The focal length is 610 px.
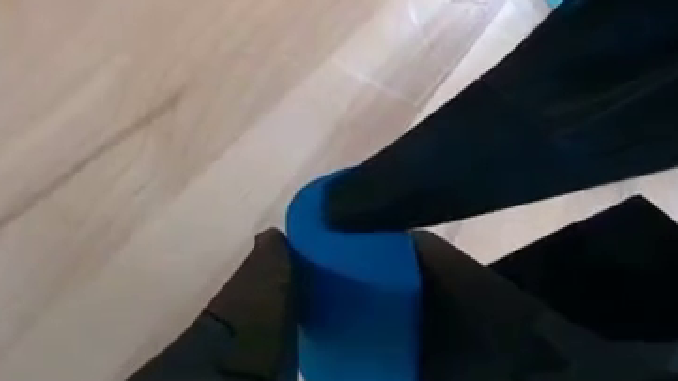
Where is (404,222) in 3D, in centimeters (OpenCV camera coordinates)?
(1.0, 0.5, 9.8)

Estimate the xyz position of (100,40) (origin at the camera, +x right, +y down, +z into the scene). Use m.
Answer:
(-0.075, -0.047, 0.181)

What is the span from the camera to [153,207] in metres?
0.179

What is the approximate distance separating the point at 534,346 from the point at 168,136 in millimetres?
146

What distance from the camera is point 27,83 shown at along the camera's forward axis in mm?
163

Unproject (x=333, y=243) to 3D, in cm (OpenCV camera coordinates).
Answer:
(-0.1, 0.8, 9.8)

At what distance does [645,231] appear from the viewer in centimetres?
13.6

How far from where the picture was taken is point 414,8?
293 mm

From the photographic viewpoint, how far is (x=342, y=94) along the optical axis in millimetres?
245

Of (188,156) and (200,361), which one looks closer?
(200,361)

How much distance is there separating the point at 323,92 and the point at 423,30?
0.081 m

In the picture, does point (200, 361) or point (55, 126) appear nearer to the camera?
point (200, 361)

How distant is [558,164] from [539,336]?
31mm

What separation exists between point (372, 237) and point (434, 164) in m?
0.015

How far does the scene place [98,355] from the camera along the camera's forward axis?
6.22 inches

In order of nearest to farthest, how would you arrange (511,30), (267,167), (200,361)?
(200,361), (267,167), (511,30)

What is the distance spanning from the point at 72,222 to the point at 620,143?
135mm

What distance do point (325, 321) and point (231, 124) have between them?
0.123 m

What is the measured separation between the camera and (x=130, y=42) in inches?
7.40

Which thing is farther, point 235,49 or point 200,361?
point 235,49

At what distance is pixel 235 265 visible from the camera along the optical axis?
0.631 ft

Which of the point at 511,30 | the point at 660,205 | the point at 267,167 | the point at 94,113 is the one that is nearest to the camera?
the point at 94,113

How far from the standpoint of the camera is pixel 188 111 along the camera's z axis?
0.643 ft
